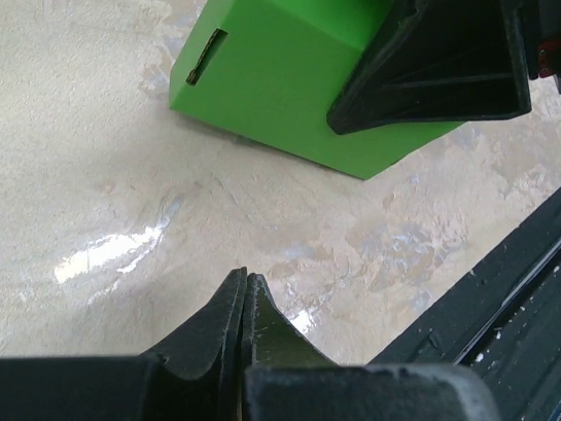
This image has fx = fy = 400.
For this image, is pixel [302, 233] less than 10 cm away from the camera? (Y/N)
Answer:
N
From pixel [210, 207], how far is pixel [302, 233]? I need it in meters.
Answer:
Close to 0.053 m.
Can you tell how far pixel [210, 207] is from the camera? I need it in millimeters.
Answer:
The depth is 203 mm.
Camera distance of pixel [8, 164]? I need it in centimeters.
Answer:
Somewhere near 16.9 cm.
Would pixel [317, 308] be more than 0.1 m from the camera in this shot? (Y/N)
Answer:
Y
